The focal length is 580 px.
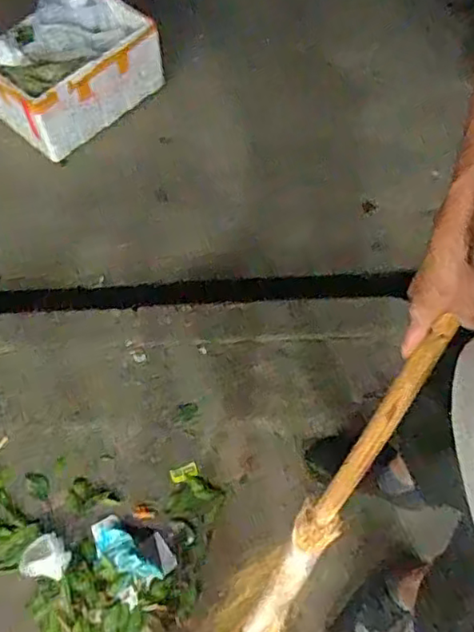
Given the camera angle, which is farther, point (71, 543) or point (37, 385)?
point (37, 385)

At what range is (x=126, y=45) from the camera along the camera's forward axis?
6.369ft

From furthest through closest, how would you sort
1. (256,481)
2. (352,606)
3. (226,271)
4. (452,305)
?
(226,271)
(256,481)
(352,606)
(452,305)

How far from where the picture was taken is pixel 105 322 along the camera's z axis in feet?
5.439

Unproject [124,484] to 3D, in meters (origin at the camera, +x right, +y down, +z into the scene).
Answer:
(-0.277, 0.402, 1.447)

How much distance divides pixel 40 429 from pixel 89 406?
135 millimetres

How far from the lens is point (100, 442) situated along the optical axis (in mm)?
1496

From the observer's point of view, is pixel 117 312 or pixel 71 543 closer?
pixel 71 543

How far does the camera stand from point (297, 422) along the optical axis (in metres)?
1.526

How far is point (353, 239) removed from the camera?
1922 millimetres

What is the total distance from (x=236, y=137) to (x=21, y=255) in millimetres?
990

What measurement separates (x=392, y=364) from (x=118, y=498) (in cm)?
76.0

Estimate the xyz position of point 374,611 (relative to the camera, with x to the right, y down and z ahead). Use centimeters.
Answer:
(27.3, 59.1, 129.0)

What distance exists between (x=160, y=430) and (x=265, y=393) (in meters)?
0.290

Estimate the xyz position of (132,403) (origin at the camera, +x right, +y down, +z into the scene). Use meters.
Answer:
(-0.279, 0.225, 1.550)

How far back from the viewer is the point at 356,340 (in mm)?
1614

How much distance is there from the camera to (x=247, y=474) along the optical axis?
1.469 metres

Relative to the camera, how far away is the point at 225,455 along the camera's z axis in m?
1.492

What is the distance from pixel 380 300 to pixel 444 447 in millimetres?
545

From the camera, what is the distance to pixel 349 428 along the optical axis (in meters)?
1.513

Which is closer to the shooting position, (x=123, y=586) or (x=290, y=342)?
(x=123, y=586)

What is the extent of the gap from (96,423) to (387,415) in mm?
952

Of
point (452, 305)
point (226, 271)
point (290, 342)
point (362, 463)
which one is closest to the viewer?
point (452, 305)
